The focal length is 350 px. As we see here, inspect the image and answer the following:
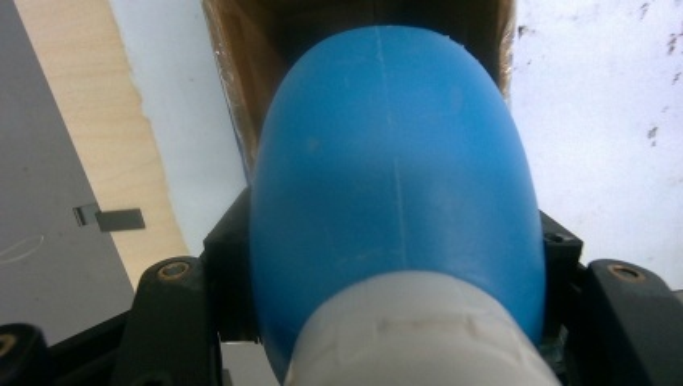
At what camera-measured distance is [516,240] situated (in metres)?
0.070

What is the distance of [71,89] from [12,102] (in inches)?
37.22

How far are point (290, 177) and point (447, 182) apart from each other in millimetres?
31

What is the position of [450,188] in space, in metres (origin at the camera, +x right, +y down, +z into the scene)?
(0.021, -0.001, 0.067)

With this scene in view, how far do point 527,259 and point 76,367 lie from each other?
3.61 inches

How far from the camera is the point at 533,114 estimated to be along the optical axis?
0.930 ft

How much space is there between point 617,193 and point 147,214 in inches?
17.00

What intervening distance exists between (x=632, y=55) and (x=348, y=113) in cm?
31.1

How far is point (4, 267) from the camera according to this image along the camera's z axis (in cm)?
111.3

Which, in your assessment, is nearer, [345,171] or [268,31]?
[345,171]

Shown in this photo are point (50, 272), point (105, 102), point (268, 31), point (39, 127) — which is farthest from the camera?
point (50, 272)

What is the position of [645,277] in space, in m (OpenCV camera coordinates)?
(0.062, 0.017, 0.071)

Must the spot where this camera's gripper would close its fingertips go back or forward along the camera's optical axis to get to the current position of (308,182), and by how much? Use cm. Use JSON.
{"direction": "back", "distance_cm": 4.3}

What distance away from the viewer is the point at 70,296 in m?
1.143

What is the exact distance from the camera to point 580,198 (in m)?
0.307

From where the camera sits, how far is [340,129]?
0.071 meters

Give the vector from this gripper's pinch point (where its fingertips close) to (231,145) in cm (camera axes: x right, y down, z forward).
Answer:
(-10.5, -4.9, 18.8)

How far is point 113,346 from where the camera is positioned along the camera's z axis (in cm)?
7.0

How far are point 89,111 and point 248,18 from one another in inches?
9.25

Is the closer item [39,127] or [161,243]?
[161,243]

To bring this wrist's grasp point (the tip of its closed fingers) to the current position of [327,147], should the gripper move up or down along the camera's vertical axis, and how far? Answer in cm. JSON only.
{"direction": "up", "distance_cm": 1.7}

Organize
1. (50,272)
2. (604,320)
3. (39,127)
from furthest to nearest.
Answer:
(50,272)
(39,127)
(604,320)

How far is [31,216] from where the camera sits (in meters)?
1.055

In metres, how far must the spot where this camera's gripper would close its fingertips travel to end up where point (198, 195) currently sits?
0.249

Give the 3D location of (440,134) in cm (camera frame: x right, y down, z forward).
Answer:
(2.0, -1.2, 7.0)

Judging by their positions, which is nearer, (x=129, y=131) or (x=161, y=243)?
(x=129, y=131)

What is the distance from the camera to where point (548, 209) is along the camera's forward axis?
12.23 inches
